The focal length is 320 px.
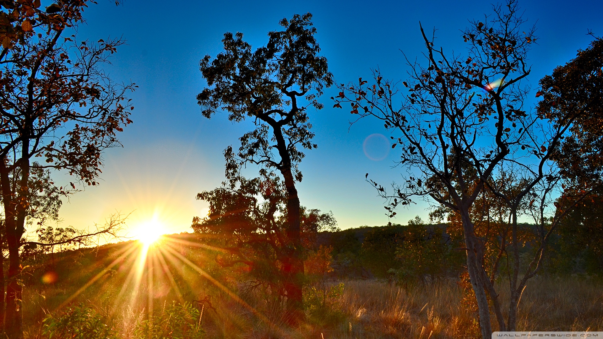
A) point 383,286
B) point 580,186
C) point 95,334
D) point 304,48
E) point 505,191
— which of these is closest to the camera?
point 95,334

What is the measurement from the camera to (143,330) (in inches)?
218

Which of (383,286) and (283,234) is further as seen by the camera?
(383,286)

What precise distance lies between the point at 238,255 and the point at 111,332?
555 cm

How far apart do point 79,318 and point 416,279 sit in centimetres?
1741

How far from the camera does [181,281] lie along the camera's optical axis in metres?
15.4

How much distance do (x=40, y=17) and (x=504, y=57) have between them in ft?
22.9

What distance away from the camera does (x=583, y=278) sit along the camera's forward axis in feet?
71.2

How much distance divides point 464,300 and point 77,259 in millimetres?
10576

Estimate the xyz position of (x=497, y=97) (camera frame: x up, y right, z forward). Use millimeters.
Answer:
(1331, 3612, 5945)

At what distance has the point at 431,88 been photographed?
628 centimetres

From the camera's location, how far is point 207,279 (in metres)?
13.9

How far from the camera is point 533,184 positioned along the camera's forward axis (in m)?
6.15

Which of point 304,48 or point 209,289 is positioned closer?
point 304,48

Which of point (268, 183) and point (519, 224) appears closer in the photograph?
point (519, 224)

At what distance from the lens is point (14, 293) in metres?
6.08

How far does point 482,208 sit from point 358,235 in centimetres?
5577

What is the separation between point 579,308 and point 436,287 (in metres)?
5.81

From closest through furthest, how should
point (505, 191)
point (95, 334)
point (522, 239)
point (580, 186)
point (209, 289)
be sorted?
point (95, 334) → point (580, 186) → point (505, 191) → point (522, 239) → point (209, 289)

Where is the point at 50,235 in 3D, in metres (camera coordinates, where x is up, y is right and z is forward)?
(-1.48, -5.59, 7.20)

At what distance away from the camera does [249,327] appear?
9820 millimetres

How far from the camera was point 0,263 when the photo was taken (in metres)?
5.68

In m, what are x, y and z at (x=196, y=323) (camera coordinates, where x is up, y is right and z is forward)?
(-3.78, -2.59, 7.95)
